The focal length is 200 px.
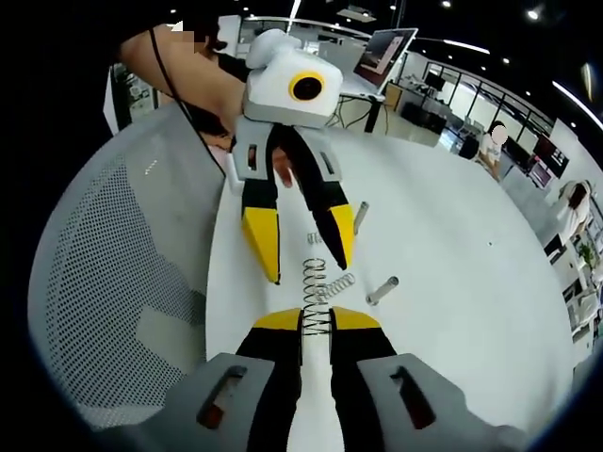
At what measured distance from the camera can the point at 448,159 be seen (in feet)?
2.16

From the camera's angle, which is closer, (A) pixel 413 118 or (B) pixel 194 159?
(B) pixel 194 159

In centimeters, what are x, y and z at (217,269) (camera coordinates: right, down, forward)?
(-11.3, 5.7, 22.3)

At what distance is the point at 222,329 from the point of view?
0.18 meters

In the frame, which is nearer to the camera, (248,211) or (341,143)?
(248,211)

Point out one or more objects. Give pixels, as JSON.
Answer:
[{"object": "held spring", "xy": [315, 294]}, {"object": "grey mesh chair", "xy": [122, 282]}]

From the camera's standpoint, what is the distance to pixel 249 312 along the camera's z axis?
0.20m

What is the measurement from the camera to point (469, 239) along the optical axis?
341mm

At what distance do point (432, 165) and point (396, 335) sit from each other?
0.58m

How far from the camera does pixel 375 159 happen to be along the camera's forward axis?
48.4 cm

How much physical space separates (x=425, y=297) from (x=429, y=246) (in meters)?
0.10

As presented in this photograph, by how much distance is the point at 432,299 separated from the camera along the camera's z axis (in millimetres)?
236

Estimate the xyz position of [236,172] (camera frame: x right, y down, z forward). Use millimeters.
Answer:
(-51, -35, 130)

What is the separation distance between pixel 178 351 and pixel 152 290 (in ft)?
0.24

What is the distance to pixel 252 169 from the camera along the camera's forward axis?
135 mm

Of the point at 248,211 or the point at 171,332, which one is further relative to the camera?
the point at 171,332

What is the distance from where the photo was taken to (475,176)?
2.082 feet

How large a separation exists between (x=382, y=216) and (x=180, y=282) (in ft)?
1.08
